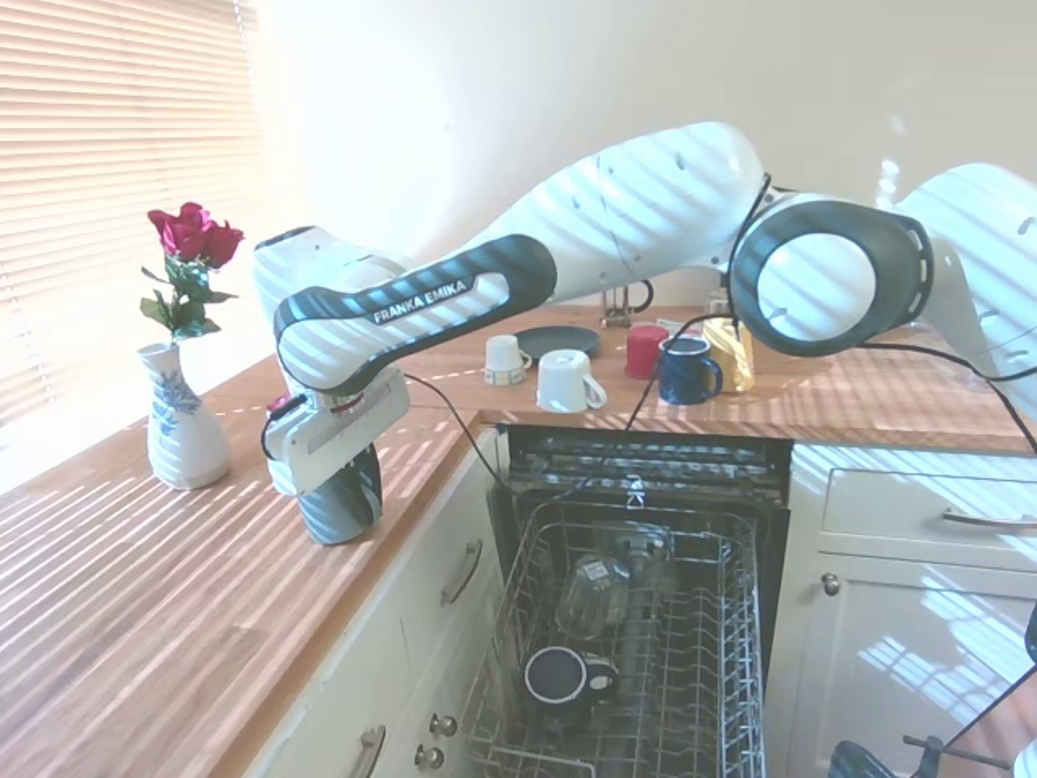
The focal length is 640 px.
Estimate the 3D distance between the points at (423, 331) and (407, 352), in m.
0.026
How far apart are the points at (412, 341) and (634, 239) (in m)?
0.193
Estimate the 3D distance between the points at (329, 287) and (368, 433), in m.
0.240
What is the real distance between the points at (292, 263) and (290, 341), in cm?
11.5
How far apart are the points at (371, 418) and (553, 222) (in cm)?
36.6
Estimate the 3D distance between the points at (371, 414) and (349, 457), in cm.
5.7
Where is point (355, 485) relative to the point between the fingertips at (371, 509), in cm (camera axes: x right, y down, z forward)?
-1.0, -3.6, -4.0
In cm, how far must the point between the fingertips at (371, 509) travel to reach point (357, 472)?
6.9
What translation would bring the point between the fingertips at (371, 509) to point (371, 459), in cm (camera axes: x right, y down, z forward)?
0.6, -6.5, -2.6
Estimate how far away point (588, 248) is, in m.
0.493
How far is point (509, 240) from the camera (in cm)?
48.6
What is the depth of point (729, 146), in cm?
45.8
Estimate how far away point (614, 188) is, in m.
0.480
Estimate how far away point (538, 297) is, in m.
0.499
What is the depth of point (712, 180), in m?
0.458
